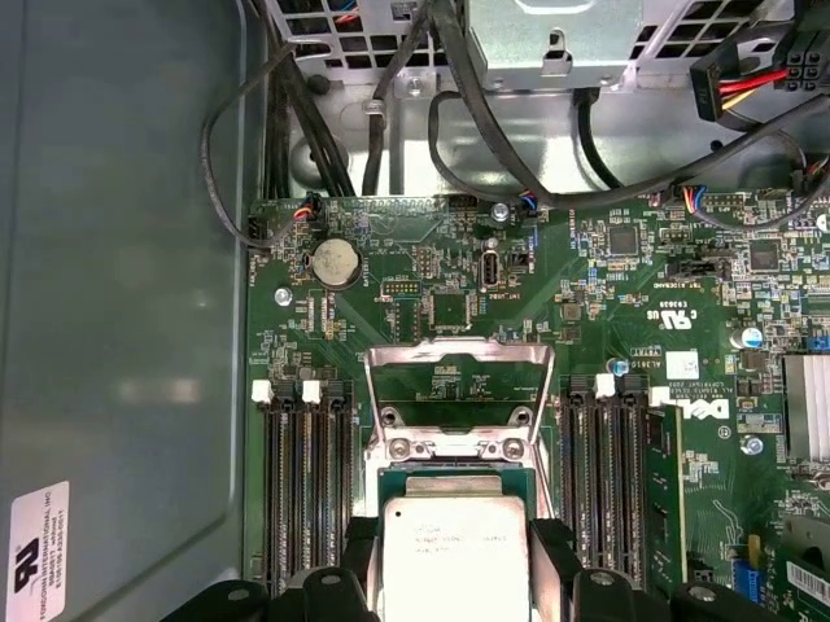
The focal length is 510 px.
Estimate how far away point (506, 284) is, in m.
0.220
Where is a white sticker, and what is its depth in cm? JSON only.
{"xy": [681, 363], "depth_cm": 21.2}
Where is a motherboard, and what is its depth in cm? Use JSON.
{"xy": [676, 428], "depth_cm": 17.9}
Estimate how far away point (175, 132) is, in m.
0.172
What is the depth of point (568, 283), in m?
0.218
